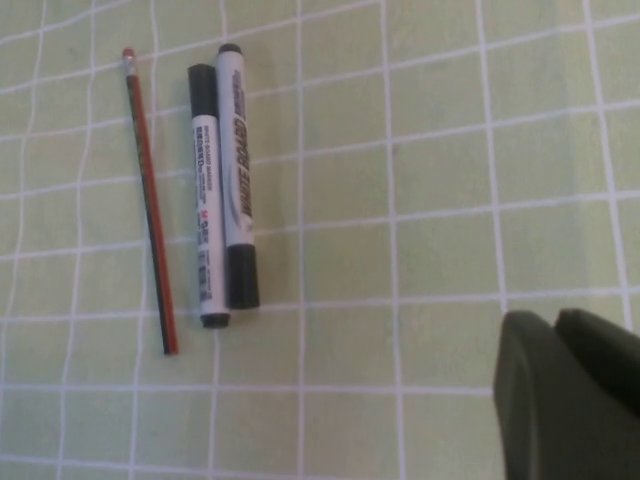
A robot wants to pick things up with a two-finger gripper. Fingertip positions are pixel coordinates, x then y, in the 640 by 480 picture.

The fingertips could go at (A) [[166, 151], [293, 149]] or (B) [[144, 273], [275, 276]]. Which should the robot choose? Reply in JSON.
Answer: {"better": "A", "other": "off_balance"}

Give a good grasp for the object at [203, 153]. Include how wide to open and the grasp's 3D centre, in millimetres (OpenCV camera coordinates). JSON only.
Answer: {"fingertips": [[185, 193], [272, 172]], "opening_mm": 53, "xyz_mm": [-46, -35, 328]}

